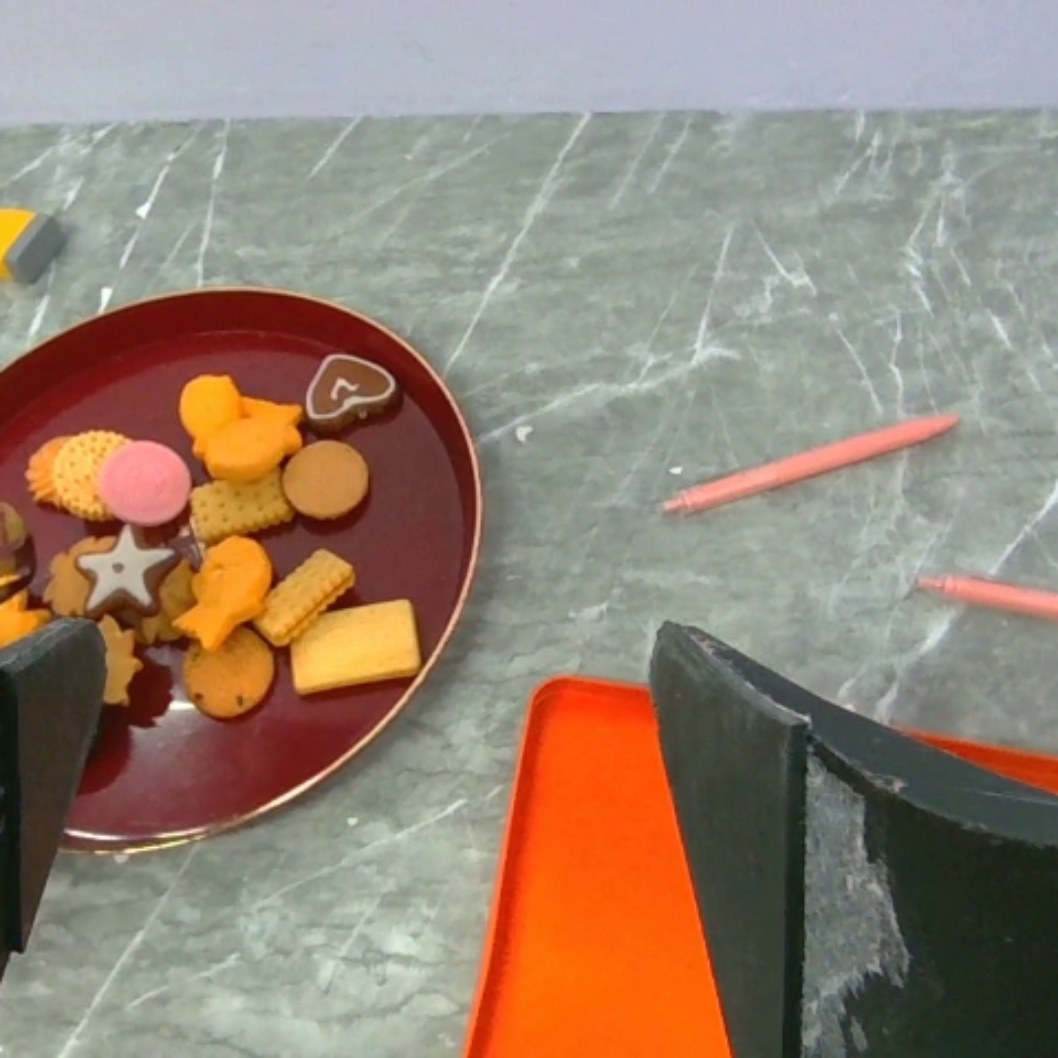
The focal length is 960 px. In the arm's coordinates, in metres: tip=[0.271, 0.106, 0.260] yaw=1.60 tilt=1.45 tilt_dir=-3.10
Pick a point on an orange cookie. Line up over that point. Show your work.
Orange cookie: pixel (228, 673)
Going straight down, the gripper lands at: (504, 935)
Error right in the image: about -0.114 m
Error up in the image: about 0.108 m
Image right, in the arm's axes = (cos(yaw), sin(yaw)) = (cos(1.60), sin(1.60)) = (-0.029, 1.000)
Image up, in the arm's axes = (-sin(yaw), cos(yaw)) = (-1.000, -0.029)
Move = error right * image right + error up * image up = -0.114 * (-0.029, 1.000) + 0.108 * (-1.000, -0.029) = (-0.105, -0.117) m
Goal = tip + move = (0.271, 0.106) + (-0.105, -0.117) = (0.166, -0.011) m
Length of the move = sqrt((-0.105)^2 + (-0.117)^2) = 0.157 m
Lined up already (within 0.02 m)? 0.157 >= 0.02, so no
